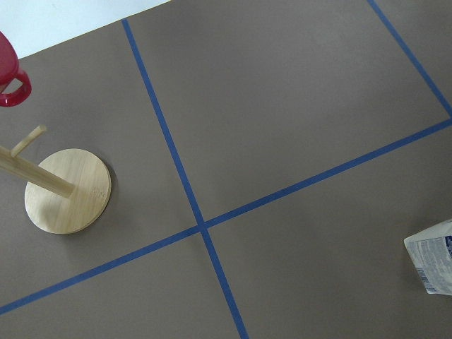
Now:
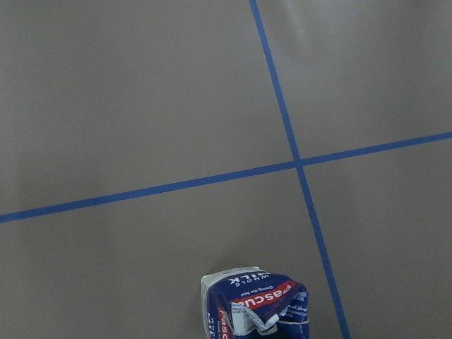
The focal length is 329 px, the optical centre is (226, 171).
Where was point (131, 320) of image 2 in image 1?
[352, 289]
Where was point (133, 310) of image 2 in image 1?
[350, 280]
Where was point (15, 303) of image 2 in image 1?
[247, 291]
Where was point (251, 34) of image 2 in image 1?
[371, 17]
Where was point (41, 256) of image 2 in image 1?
[255, 248]
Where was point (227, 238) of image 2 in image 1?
[413, 200]
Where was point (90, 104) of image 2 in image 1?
[253, 112]
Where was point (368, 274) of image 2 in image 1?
out of view
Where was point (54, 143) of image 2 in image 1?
[233, 150]
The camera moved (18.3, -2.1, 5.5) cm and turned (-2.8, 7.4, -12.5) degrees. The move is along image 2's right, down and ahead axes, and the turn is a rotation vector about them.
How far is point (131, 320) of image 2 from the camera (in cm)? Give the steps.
Match in image 1: (352, 289)
Lens distortion: small
Corrected for the turn = (352, 289) rotated by (2.8, -7.4, 12.5) degrees = (279, 286)
Parallax in x = 279 - 131 = 148 px
Pixels from centre = 279 - 226 = 53 px
Depth = (focal length · move right - pixels from centre · move ahead) / parallax = (329 · 18.3 - 53 · 5.5) / 148 = (6020.7 - 291.5) / 148 = 5729.2 / 148 = 38.7 cm
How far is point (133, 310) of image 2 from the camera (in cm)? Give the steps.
Match in image 1: (350, 280)
Lens distortion: small
Corrected for the turn = (350, 280) rotated by (2.8, -7.4, 12.5) degrees = (279, 278)
Parallax in x = 279 - 133 = 146 px
Pixels from centre = 279 - 226 = 53 px
Depth = (focal length · move right - pixels from centre · move ahead) / parallax = (329 · 18.3 - 53 · 5.5) / 146 = (6020.7 - 291.5) / 146 = 5729.2 / 146 = 39.2 cm
